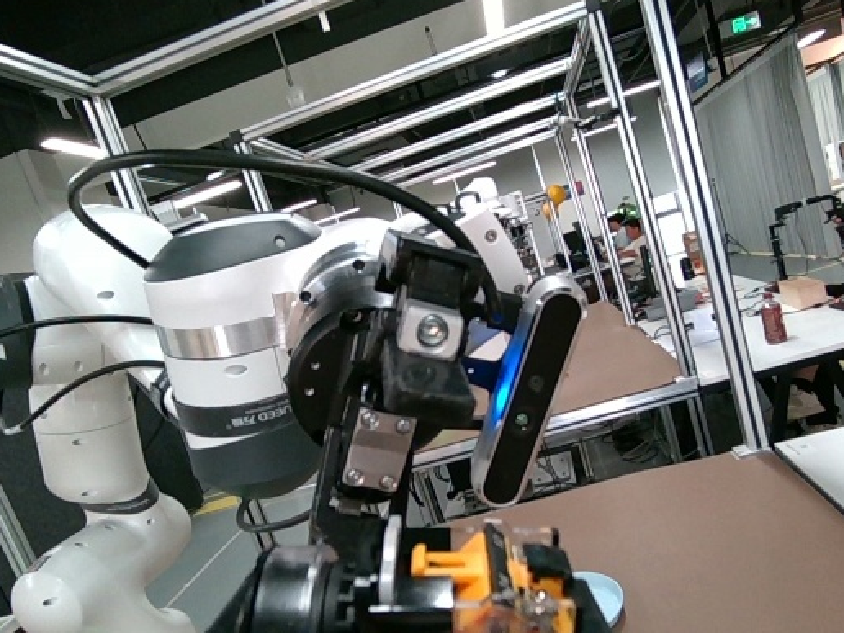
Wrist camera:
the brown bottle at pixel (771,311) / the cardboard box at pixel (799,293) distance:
477 mm
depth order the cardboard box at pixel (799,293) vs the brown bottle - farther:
The cardboard box
